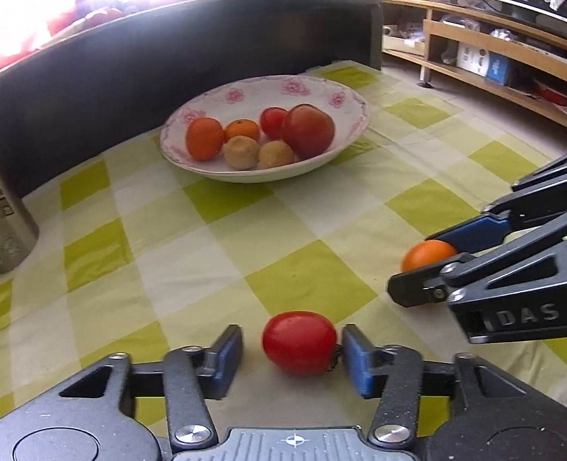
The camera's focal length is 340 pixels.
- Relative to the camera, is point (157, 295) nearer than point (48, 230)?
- Yes
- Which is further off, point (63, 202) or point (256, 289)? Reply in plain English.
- Measured from the camera, the farther of point (63, 202) and point (256, 289) is point (63, 202).
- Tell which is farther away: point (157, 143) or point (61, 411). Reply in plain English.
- Between point (61, 411) and point (157, 143), the one that lies farther from the camera is point (157, 143).
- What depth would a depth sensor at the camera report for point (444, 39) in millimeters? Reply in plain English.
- Point (444, 39) has a depth from the camera of 1117 mm.
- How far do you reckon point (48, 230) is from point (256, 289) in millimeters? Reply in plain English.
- The distance separating point (48, 230) and point (256, 289) is roughly 209 mm.
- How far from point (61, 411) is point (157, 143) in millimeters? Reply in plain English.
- The estimated distance from point (61, 411) to point (157, 143) is 316 mm.
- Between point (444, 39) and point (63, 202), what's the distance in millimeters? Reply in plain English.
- A string stretched from point (444, 39) to point (63, 202) would measure 1434 mm.
